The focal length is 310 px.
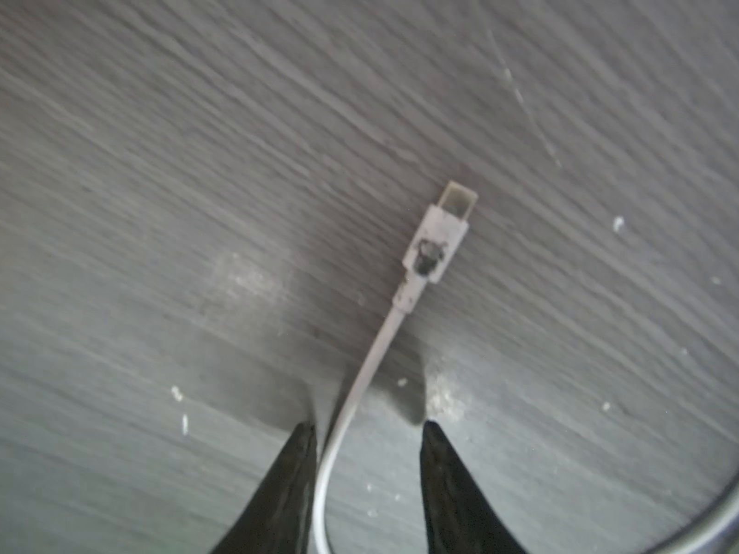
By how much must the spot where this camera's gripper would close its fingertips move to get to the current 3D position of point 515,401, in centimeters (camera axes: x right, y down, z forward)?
(4.7, -1.2, 0.1)

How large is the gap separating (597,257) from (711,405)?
0.068 metres

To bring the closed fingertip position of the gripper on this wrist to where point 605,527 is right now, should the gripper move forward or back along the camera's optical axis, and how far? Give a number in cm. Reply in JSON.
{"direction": "forward", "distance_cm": 2.3}

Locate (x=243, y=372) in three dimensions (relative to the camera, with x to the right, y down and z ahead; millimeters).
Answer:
(-36, 25, 88)

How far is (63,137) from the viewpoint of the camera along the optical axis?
6.6 centimetres

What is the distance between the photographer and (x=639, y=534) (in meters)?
0.122

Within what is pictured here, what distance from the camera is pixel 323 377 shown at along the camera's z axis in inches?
3.57

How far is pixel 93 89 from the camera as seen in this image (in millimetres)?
64

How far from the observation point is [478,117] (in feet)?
0.233

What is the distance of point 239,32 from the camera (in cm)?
6.2

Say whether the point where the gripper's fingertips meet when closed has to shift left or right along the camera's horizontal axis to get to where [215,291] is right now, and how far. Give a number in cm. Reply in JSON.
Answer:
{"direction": "left", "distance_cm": 3.8}

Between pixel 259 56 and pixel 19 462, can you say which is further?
pixel 19 462

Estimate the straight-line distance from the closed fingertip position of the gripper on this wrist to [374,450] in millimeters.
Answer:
7

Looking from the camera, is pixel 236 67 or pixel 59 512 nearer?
pixel 236 67

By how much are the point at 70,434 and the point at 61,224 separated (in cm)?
6.0

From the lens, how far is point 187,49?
0.063 meters

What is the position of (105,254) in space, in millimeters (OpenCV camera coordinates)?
(-66, -5, 75)

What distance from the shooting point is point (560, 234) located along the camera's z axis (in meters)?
0.081

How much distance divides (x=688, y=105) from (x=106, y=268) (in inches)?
5.72

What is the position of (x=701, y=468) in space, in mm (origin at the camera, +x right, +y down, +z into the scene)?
(115, 62, 113)

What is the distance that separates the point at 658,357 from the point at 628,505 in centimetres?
5.8

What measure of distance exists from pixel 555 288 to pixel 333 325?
0.061 metres

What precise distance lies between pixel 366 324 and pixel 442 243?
0.095 feet

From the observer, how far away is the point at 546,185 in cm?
7.7

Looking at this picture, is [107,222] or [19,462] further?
[19,462]
